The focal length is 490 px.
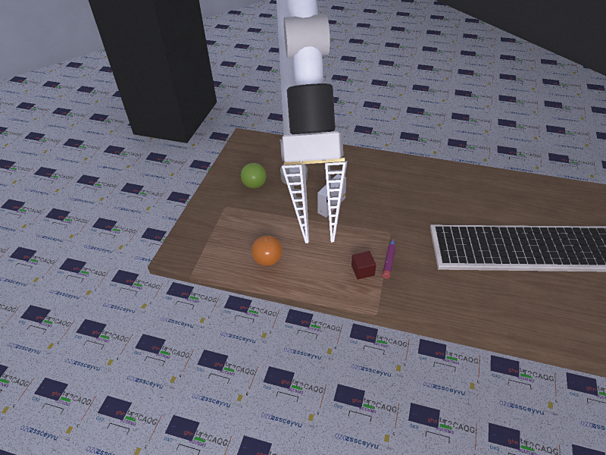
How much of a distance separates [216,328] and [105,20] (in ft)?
5.55

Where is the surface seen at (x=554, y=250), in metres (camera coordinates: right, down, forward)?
(0.575, 0.053, 1.125)

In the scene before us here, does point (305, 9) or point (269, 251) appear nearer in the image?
point (305, 9)

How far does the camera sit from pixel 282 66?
3.393 ft

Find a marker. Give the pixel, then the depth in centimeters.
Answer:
(388,260), 111.6 centimeters

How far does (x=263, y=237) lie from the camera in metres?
1.11

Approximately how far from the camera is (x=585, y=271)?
109.9cm

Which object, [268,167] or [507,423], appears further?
[507,423]

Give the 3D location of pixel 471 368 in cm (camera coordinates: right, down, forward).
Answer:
(66.9, 55.8, 195.6)

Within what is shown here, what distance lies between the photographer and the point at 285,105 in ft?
3.68

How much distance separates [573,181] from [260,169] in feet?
2.73

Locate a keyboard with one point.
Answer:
[520,248]

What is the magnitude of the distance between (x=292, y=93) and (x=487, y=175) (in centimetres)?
80.8

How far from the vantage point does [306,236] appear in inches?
30.41

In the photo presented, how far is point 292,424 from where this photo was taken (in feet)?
5.98

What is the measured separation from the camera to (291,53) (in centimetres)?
70.7

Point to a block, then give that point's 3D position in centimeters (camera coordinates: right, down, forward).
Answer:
(363,265), at (13.4, 8.2, 107.8)

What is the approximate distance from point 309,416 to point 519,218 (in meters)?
1.08

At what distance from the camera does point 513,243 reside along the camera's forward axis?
114.3 cm

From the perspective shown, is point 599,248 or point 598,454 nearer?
point 599,248
